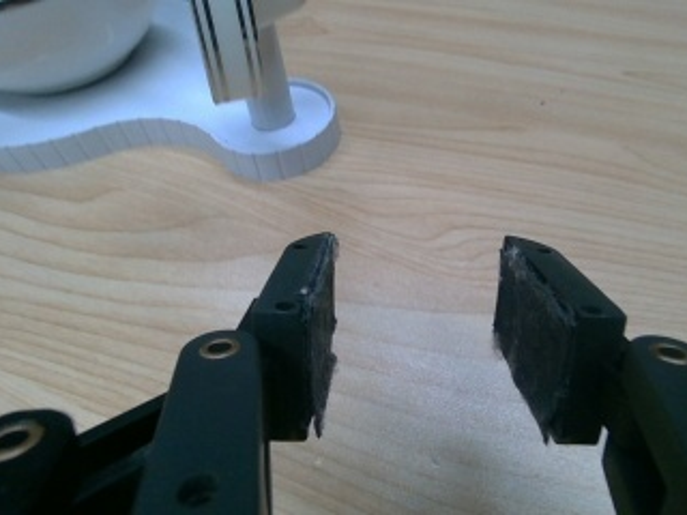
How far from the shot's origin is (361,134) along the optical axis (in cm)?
22.4

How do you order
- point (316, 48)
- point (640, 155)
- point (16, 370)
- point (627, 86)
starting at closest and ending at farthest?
point (16, 370) → point (640, 155) → point (627, 86) → point (316, 48)

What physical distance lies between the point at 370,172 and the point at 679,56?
0.185 metres

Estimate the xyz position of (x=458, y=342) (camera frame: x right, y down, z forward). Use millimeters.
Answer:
(38, 28, 151)

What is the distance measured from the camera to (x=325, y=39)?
0.286 meters

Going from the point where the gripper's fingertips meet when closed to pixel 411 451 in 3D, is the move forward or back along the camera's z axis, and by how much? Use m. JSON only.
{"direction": "forward", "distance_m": 0.021}

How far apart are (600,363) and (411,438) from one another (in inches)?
2.94

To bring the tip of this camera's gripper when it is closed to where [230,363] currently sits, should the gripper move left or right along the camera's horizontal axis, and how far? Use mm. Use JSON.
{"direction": "left", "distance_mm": 34}

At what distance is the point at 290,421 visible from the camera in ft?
0.266

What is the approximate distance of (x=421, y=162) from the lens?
0.680 feet

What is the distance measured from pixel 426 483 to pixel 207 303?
3.83 inches

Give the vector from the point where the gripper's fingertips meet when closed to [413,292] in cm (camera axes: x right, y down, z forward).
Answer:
(0.8, 0.6, 5.4)

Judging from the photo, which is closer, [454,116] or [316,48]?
[454,116]

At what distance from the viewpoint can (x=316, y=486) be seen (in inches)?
5.12

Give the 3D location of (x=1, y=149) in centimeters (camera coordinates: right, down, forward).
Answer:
(-15.9, -5.1, 22.9)

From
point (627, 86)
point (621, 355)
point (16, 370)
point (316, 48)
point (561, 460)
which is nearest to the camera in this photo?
point (621, 355)

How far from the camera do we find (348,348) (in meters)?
0.155

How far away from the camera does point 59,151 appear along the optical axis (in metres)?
0.231

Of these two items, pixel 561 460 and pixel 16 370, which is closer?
pixel 561 460

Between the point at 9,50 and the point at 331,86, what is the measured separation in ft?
0.469

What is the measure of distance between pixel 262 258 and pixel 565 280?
12.5 cm

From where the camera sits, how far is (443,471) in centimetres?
12.8

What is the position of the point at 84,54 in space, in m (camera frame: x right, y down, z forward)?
(-0.121, -0.095, 0.227)

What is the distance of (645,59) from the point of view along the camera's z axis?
23.8 centimetres

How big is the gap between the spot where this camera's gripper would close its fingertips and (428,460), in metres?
0.055

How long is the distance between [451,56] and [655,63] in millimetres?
108

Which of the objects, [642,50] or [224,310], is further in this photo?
[642,50]
